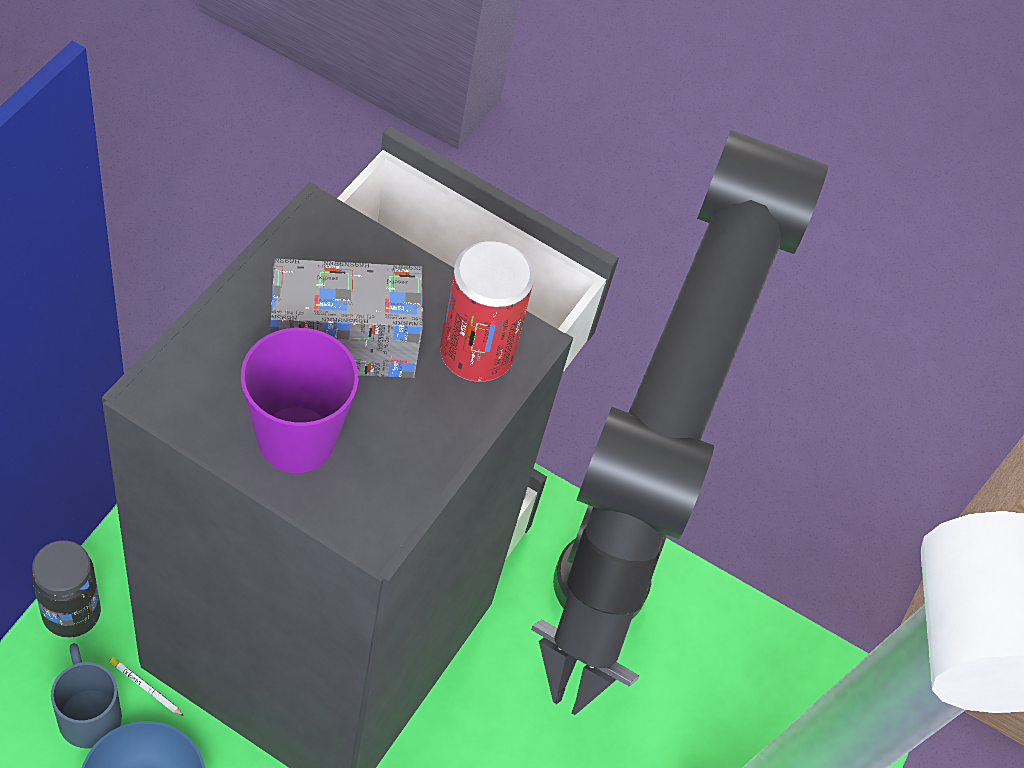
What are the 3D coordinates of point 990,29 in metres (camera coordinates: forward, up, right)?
(3.769, 0.836, 1.128)

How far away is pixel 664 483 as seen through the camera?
134.9 cm

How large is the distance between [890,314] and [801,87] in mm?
621

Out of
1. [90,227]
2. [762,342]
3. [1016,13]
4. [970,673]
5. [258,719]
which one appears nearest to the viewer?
[970,673]

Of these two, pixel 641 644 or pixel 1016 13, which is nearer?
pixel 641 644

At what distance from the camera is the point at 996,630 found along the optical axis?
1138mm

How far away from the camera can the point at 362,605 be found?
1.33 m

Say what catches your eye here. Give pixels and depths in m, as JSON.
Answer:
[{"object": "pencil", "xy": [145, 686], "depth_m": 1.785}, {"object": "mug", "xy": [85, 701], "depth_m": 1.770}]

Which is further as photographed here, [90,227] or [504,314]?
[90,227]

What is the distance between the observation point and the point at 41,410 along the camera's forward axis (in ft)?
7.47

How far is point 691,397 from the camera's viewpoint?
4.538 ft

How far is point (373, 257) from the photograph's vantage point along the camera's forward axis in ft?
4.76

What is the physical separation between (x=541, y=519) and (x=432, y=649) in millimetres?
338

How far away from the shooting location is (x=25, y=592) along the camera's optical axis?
2568 mm

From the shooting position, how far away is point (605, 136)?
341.7 cm

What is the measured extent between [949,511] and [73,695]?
5.978ft

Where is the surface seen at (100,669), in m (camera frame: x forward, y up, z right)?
(1.721, -0.307, -0.443)

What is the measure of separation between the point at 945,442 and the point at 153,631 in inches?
74.16
